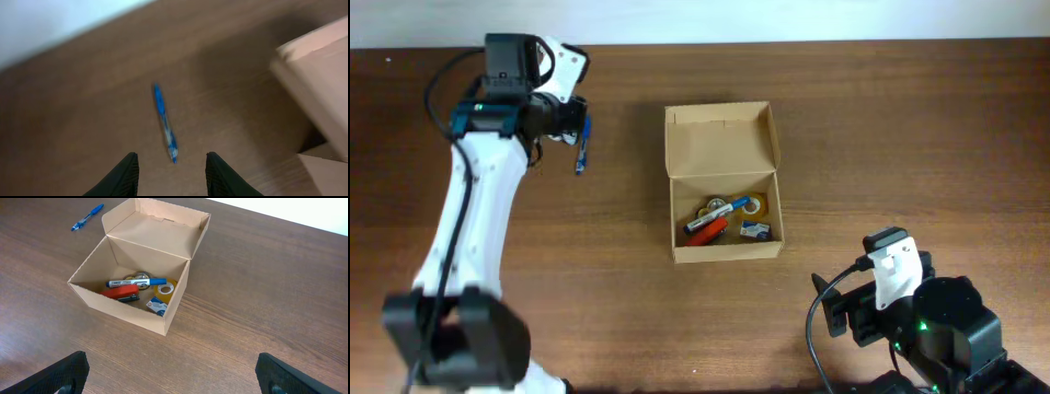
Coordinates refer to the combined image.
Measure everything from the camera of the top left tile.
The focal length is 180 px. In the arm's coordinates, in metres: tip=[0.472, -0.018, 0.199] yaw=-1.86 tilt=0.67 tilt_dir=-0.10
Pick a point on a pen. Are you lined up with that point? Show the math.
Pen: pixel (165, 122)
Where the gripper would land if it went straight down: (192, 143)
Offset right in the image ≈ -0.045 m
Offset up in the image ≈ 0.033 m
Image right, in the arm's axes = (cos(yaw), sin(yaw)) = (cos(-1.86), sin(-1.86)) = (-0.285, -0.958)
Image up, in the arm's axes = (-sin(yaw), cos(yaw)) = (0.958, -0.285)
Move = offset right × image right + offset up × image up = -0.045 × (-0.285, -0.958) + 0.033 × (0.958, -0.285) = (0.044, 0.034) m
Target = tip + move = (0.472, -0.018) + (0.044, 0.034) = (0.516, 0.016) m
Distance to move = √(0.044² + 0.034²) = 0.056 m
Lined up (within 0.02 m)? 0.056 ≥ 0.02, so no
